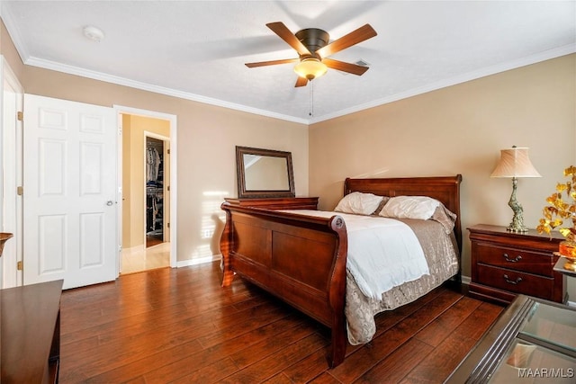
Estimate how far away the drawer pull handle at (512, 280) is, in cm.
247.0
